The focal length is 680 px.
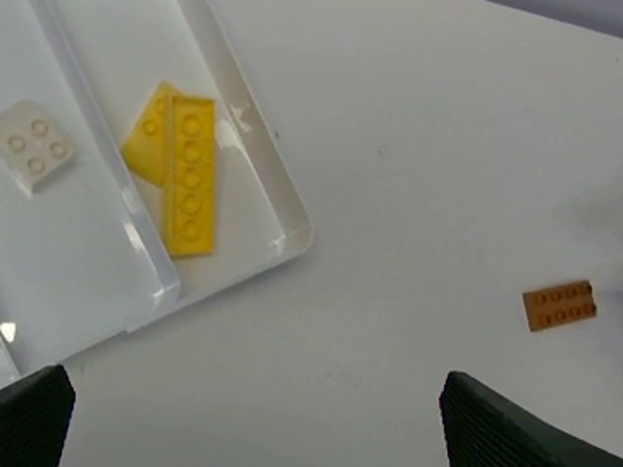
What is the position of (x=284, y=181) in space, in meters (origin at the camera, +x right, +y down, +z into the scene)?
(-0.018, -0.032, 0.440)

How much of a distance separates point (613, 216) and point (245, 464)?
38.1 centimetres

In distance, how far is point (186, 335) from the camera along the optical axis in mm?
422

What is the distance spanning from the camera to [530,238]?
1.802ft

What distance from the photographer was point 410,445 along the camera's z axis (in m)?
0.470

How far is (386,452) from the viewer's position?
0.462 meters

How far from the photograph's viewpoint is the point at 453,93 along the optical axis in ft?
1.786

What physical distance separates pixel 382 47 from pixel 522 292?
0.217 m

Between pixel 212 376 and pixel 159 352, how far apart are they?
3.8 cm

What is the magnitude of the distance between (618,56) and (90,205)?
483mm

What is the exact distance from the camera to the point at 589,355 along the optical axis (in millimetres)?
551

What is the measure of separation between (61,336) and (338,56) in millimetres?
280

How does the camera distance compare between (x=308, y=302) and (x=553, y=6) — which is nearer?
(x=308, y=302)

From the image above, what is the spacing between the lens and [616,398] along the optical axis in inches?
21.80

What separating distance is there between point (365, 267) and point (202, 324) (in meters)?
0.126

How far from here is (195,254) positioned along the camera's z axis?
0.424m

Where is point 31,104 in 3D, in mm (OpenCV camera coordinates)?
(-168, -77, 403)

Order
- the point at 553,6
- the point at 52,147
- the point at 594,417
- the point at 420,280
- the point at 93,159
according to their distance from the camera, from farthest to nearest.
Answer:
the point at 553,6, the point at 594,417, the point at 420,280, the point at 93,159, the point at 52,147

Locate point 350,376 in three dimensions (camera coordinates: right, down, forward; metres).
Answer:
(0.027, 0.099, 0.462)

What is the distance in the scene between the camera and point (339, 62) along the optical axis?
0.508 meters

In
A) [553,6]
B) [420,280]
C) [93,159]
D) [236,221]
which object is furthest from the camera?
[553,6]

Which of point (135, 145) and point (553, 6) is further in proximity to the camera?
point (553, 6)

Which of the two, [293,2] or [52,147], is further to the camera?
[293,2]
